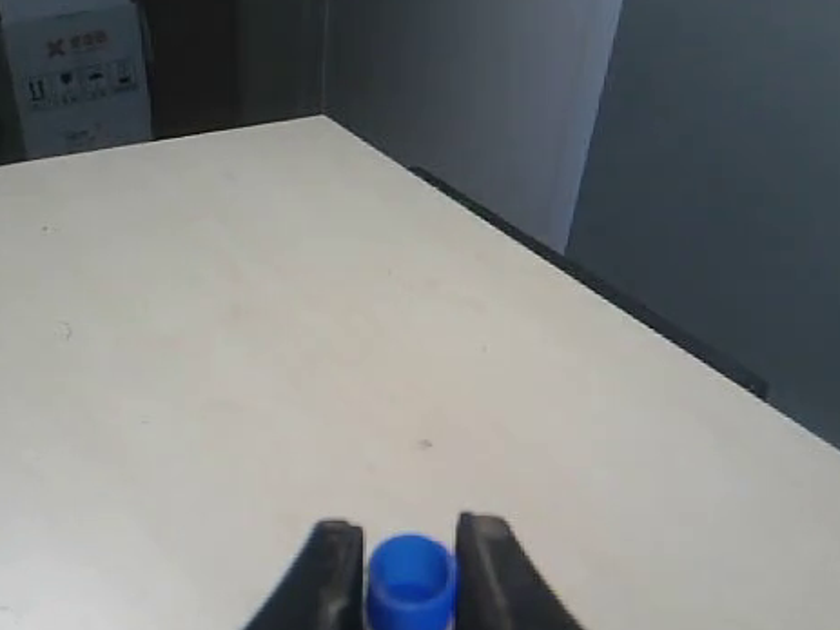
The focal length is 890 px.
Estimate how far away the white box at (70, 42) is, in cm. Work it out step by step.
Physical span ≈ 19.2 cm
Opposite edges: (7, 57), (140, 26)
Apparent span = √((140 − 7)² + (57 − 26)²) = 137 px
Depth = focal length × physical span ÷ apparent span = 890 × 19.2 ÷ 137 = 124.7 cm
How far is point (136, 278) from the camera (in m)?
0.554
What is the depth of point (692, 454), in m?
0.475
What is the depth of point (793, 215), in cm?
81.5
